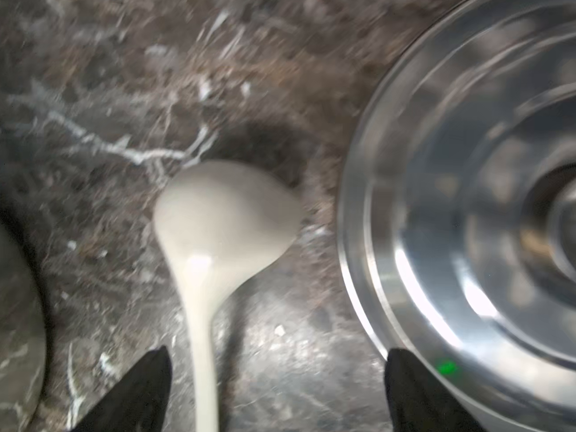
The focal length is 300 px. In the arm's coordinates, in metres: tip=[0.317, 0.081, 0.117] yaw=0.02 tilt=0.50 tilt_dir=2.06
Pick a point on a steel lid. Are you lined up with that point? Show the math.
Steel lid: at (544, 193)
Spot straight below the gripper: (314, 268)
Error right in the picture ≈ 0.122 m
Error up in the picture ≈ 0.049 m
Picture right, in the arm's axes = (cos(yaw), sin(yaw)) = (cos(0.02), sin(0.02)) = (1.000, 0.020)
Picture up, in the arm's axes = (-sin(yaw), cos(yaw)) = (-0.020, 1.000)
Move = error right * picture right + error up * picture up = 0.122 * (1.000, 0.020) + 0.049 * (-0.020, 1.000) = (0.121, 0.051) m
Target = tip + move = (0.317, 0.081) + (0.121, 0.051) = (0.438, 0.132) m
Length of the move = sqrt(0.121^2 + 0.051^2) = 0.131 m
Lined up (within 0.02 m)? 0.131 >= 0.02, so no
